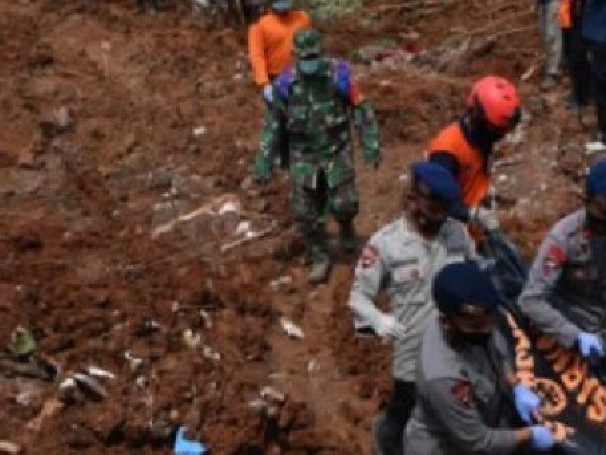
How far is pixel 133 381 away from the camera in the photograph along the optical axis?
7.65m

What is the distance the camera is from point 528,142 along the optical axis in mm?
11345

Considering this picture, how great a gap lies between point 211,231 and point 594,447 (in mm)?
5785

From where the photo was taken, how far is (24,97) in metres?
15.1

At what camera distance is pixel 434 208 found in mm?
5989

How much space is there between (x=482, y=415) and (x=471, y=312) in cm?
49

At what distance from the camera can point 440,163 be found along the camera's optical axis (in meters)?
6.87

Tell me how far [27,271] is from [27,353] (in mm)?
1494

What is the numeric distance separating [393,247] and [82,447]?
6.48 ft

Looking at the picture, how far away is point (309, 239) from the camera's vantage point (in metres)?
9.51

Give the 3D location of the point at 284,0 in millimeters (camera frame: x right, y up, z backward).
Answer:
(-147, 1826, -10622)

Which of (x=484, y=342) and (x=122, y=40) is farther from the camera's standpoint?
(x=122, y=40)

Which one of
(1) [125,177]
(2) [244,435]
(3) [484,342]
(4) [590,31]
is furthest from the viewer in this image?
(1) [125,177]

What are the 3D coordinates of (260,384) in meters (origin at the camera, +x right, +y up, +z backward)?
(-0.26, -0.97, -8.08)

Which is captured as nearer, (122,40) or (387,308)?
(387,308)

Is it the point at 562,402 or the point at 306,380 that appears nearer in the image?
the point at 562,402

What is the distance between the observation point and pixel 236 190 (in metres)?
11.5

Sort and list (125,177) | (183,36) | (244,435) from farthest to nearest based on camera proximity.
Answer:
(183,36), (125,177), (244,435)

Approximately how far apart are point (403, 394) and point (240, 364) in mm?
1921

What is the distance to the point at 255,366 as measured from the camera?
327 inches

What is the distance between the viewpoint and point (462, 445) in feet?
16.2

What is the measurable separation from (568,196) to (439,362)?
555 centimetres

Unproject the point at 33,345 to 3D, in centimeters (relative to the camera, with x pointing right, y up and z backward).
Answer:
(-163, -72, -797)
